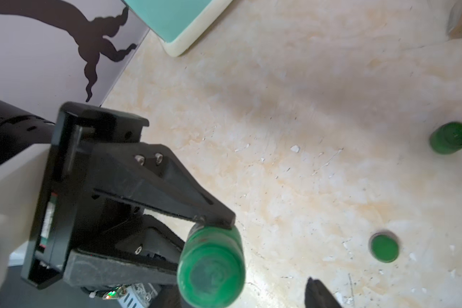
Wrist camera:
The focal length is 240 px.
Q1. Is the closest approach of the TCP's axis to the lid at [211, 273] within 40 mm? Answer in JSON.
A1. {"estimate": true}

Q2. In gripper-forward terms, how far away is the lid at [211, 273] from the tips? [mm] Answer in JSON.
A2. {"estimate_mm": 19}

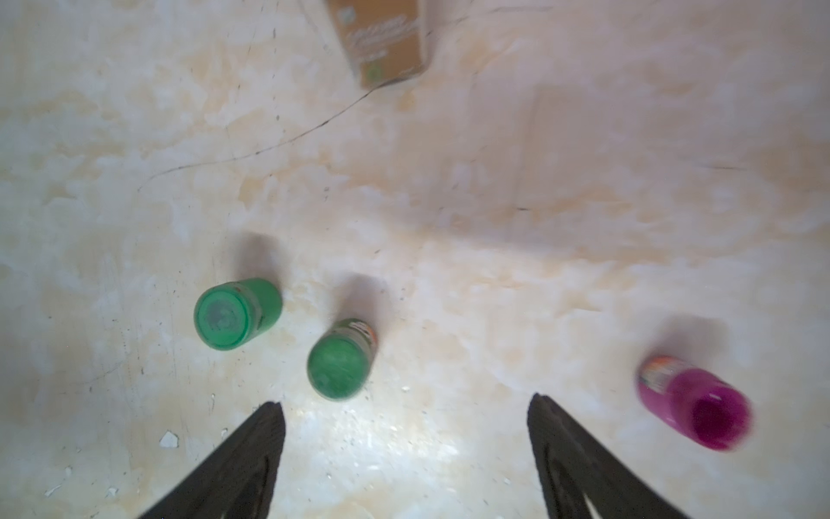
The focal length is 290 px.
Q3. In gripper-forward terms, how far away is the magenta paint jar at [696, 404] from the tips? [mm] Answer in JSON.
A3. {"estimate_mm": 41}

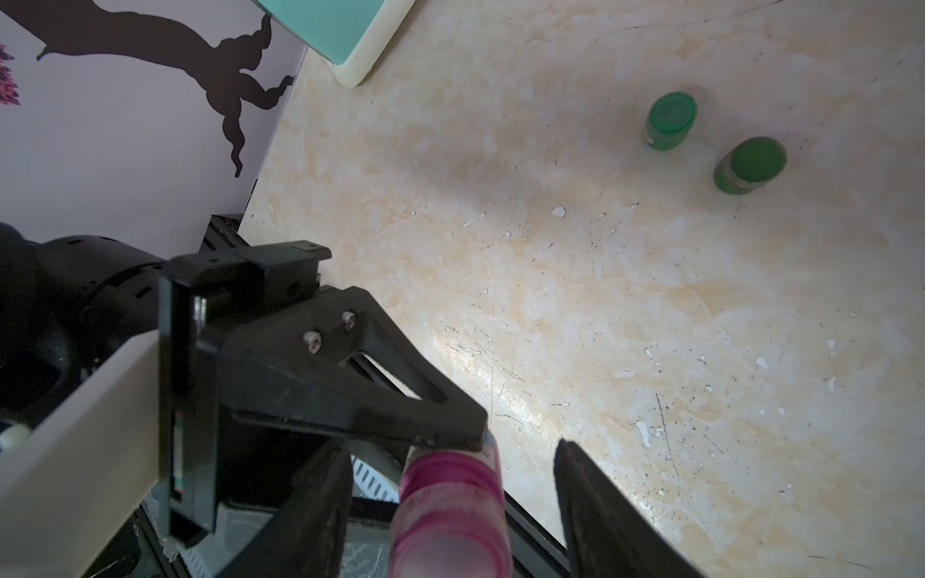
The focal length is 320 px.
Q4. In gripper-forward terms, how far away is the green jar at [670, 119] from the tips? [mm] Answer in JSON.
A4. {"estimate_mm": 225}

